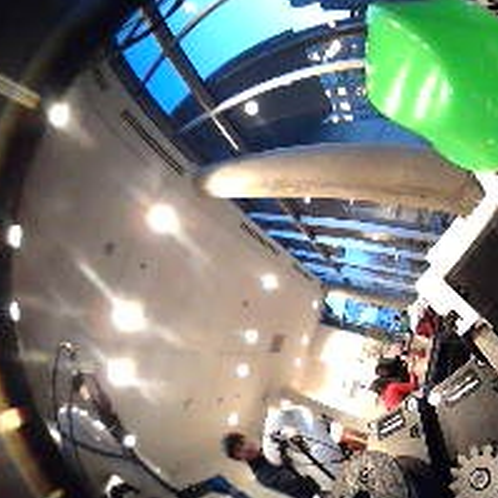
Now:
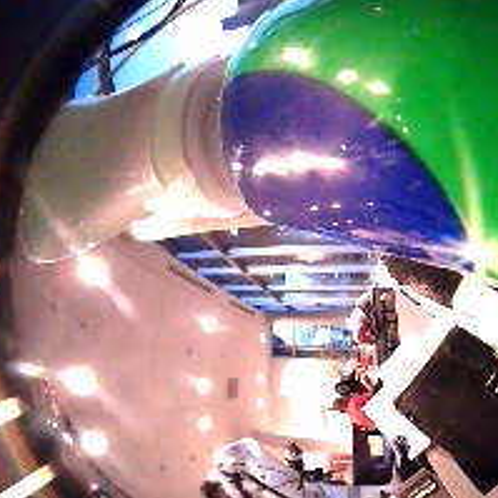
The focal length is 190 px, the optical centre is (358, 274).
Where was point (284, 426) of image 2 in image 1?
[317, 390]
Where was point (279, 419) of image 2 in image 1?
[313, 382]
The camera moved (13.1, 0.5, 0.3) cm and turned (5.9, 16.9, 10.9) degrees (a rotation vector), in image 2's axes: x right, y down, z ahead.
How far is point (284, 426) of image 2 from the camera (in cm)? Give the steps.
Match in image 1: (317, 390)
Lens distortion: too large to triangulate
Depth ≈ 455.0 cm
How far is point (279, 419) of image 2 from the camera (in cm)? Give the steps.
Match in image 1: (313, 382)
Lens distortion: too large to triangulate
Depth ≈ 467.6 cm
